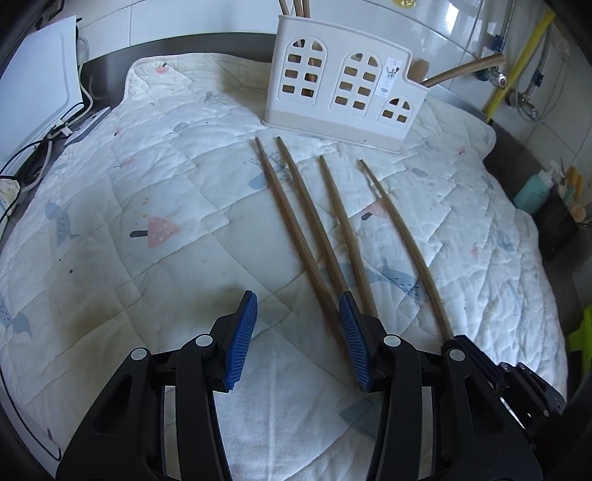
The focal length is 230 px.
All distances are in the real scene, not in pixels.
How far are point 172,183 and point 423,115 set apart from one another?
42.7 centimetres

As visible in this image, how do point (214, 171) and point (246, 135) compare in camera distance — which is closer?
point (214, 171)

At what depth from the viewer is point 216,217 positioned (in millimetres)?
157

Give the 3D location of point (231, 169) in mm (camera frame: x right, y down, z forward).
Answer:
(-60, -62, 191)

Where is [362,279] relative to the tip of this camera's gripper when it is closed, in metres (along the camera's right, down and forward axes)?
(0.043, -0.009, 0.014)

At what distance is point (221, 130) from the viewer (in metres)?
0.231

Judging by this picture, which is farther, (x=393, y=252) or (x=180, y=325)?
(x=393, y=252)

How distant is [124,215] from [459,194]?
1.255 ft

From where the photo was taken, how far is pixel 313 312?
0.130 meters

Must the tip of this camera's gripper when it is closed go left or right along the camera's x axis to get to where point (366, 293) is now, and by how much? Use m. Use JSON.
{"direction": "right", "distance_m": 0.043}

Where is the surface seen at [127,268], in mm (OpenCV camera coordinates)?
(-112, 19, 119)

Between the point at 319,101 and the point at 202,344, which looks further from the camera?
the point at 319,101

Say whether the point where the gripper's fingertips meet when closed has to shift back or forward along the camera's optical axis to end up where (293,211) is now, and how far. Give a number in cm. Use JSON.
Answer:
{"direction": "forward", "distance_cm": 4.4}

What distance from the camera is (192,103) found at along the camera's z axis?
27.5 centimetres

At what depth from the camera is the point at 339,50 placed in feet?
0.571

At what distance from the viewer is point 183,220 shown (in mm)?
150

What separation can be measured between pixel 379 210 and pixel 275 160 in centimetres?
10.9

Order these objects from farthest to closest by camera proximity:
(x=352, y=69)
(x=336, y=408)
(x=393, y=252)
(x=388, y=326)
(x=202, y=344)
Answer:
(x=352, y=69)
(x=393, y=252)
(x=388, y=326)
(x=336, y=408)
(x=202, y=344)

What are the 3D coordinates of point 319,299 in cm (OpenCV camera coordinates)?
(1.3, 3.7, 13.5)

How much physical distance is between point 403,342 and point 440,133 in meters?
0.456

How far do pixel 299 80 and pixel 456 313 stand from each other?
0.900 ft

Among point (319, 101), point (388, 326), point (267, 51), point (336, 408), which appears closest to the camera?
point (336, 408)

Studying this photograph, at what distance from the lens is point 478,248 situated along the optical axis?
19.6 cm

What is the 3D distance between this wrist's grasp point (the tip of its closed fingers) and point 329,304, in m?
0.020

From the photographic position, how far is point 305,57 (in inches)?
7.30

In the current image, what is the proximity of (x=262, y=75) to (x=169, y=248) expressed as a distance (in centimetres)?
32.1

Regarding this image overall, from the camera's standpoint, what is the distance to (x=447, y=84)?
1.002 feet
